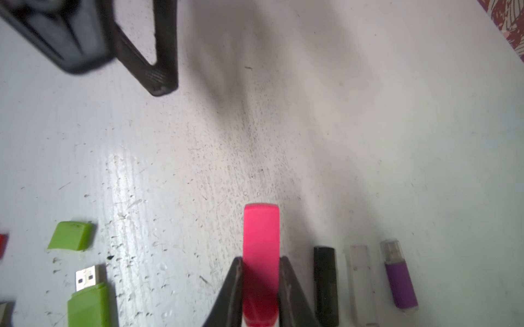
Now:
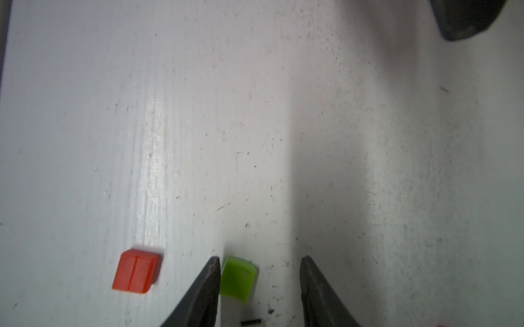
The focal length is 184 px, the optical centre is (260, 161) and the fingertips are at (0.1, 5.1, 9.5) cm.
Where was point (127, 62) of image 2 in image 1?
out of view
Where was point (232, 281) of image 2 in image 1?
[61, 237]
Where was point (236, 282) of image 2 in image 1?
[66, 236]
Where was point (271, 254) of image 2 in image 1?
[108, 213]
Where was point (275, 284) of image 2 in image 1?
[114, 235]
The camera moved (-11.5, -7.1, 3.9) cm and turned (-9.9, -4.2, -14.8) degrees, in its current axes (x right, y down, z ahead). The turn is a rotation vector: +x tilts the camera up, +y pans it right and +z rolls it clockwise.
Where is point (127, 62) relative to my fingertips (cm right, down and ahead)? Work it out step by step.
In image 1: out of view, so can't triangulate
Depth ≈ 10.9 cm
Right of the camera ≈ -7.9 cm
Down from the camera ≈ -5.5 cm
From the fingertips = (right, down, depth) − fingertips = (-7.9, -5.5, 10.9) − (0.1, 5.1, 9.5) = (-8.0, -10.6, 1.4) cm
Between the fingers? no
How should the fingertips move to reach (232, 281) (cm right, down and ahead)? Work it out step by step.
In image 1: (61, 237)
Lens distortion: small
Without the rotation = (61, 237) rotated by (9.9, 4.2, 14.8) degrees = (86, 153)
Disparity in x = 86 − 232 = -146 px
Pixels from centre = 86 − 260 = -174 px
Depth = (focal length × move right − pixels from centre × move ahead) ÷ disparity = (184 × (-11.5) − (-174) × 3.9) ÷ (-146) = (-2116 − (-678.6)) ÷ (-146) = -1437.4 ÷ (-146) = 9.8 cm
Right of the camera ≈ -1.5 cm
Down from the camera ≈ 6.0 cm
From the fingertips = (right, down, depth) − fingertips = (-1.5, 6.0, 9.8) − (0.1, 5.1, 9.5) = (-1.6, 0.9, 0.3) cm
Between the fingers? yes
